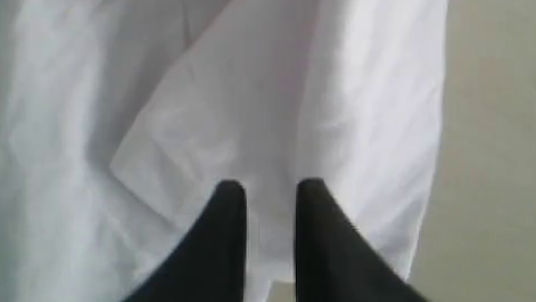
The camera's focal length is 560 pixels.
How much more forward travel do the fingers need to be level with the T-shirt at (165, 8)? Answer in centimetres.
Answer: 8.8 cm.
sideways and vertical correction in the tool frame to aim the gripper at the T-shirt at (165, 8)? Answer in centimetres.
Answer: 3.7 cm to the left, then 2.4 cm up.
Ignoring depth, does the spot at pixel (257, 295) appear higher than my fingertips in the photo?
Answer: No.
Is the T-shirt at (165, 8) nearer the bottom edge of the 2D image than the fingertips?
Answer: No.
